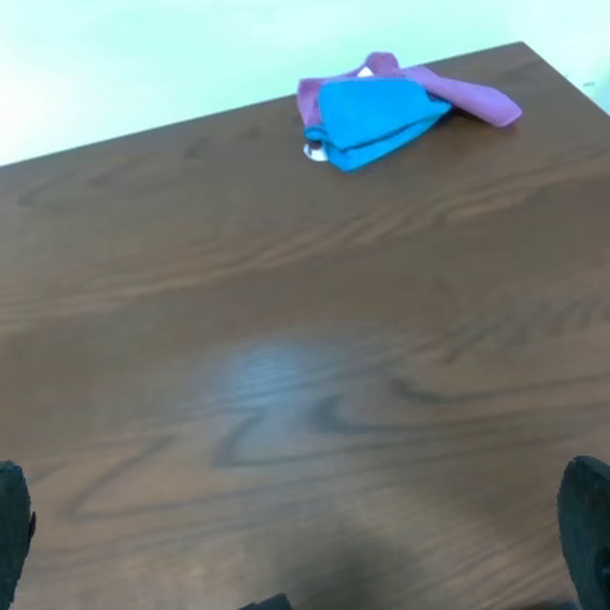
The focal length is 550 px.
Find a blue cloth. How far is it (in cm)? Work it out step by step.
Position in the image: (378, 110)
Edges: (317, 139), (420, 84)
Size in the image = √((420 − 317)² + (139 − 84)²) = 117 px
Physical size ≈ 14.6 cm
Depth = focal length × physical size / size in the image = 550 × 14.6 / 117 = 68.6 cm
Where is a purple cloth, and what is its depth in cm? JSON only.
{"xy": [476, 99], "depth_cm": 70.6}
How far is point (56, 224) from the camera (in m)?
0.723
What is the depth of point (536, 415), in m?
0.469
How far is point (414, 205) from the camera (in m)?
0.654
